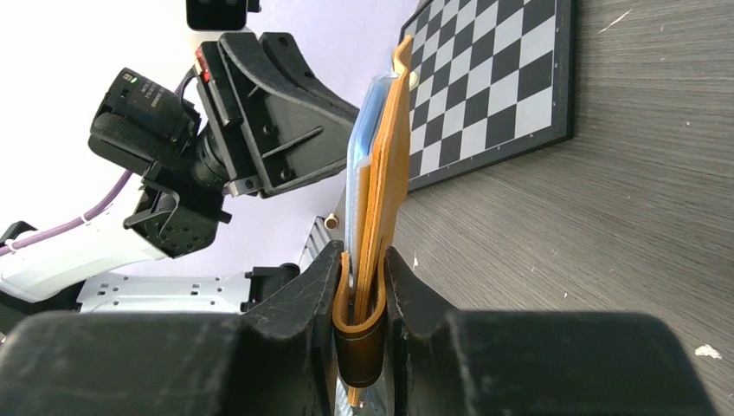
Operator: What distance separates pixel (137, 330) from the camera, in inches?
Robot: 1.3
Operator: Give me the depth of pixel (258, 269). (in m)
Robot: 0.500
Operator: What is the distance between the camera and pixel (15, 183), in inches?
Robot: 24.5
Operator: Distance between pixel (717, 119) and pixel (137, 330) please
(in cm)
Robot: 29.0
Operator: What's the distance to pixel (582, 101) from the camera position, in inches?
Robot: 11.6
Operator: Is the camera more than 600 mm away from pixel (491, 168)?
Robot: No
